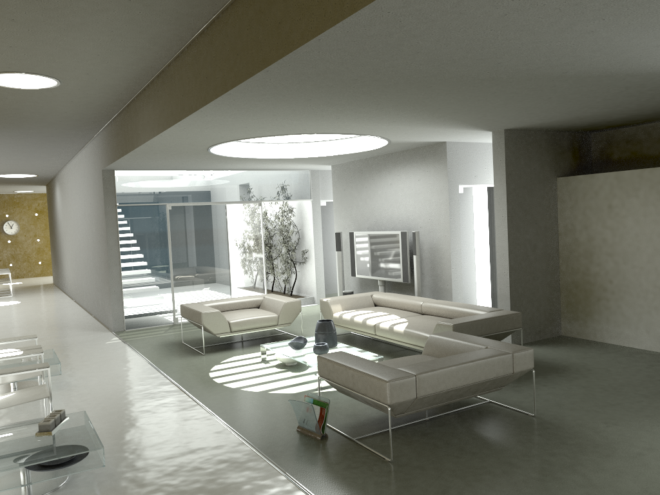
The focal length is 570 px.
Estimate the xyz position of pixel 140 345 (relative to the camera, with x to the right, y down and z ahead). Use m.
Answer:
(-2.76, 1.43, 8.33)

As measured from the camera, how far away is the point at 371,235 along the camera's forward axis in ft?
30.4

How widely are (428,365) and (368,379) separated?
0.47 metres

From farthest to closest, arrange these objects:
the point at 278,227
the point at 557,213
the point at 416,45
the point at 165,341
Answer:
the point at 278,227
the point at 165,341
the point at 557,213
the point at 416,45

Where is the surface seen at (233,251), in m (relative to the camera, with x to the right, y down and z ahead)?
(-1.78, 0.07, 10.55)

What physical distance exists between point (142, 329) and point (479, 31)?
8.05 m

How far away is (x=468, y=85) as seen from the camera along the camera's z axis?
14.8ft

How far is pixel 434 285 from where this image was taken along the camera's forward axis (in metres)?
8.37

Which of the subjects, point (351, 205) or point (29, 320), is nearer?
point (351, 205)

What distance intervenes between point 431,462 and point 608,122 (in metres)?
4.96

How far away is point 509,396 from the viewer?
17.2 ft

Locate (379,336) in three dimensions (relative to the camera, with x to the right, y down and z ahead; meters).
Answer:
(0.61, 1.08, 6.97)

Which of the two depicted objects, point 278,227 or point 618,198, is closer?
point 618,198

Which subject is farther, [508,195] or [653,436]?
[508,195]

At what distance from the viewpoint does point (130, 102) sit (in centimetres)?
716

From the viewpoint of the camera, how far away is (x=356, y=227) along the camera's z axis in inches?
396

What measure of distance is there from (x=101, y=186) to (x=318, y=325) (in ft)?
16.5

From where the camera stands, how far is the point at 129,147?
746 centimetres

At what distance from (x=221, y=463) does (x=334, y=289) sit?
7914mm

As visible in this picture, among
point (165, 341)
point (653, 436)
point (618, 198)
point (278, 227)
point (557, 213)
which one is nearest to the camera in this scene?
point (653, 436)

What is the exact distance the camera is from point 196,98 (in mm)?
4949

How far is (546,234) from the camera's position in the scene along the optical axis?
7.46m

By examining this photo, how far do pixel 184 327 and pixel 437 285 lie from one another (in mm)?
4297
